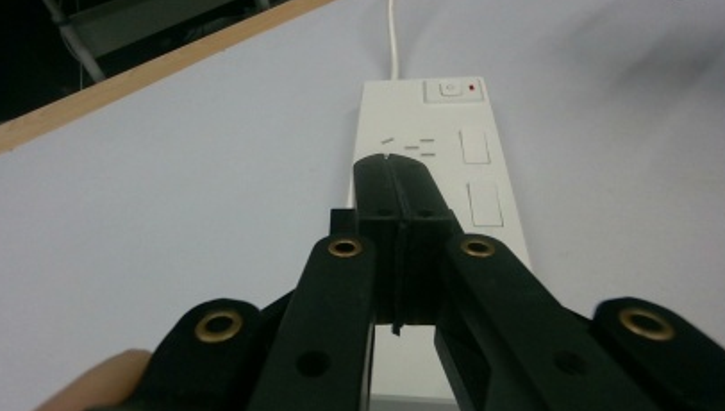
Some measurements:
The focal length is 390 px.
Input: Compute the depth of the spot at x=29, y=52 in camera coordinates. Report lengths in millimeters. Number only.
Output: 1427
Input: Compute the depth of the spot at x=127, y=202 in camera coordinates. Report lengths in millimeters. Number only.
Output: 260
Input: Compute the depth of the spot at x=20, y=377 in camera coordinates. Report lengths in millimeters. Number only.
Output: 182
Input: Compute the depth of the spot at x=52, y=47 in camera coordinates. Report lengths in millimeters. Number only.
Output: 1447
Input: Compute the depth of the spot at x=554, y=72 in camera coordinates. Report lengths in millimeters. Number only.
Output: 311
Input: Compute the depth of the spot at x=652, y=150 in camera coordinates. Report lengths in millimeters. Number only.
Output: 241
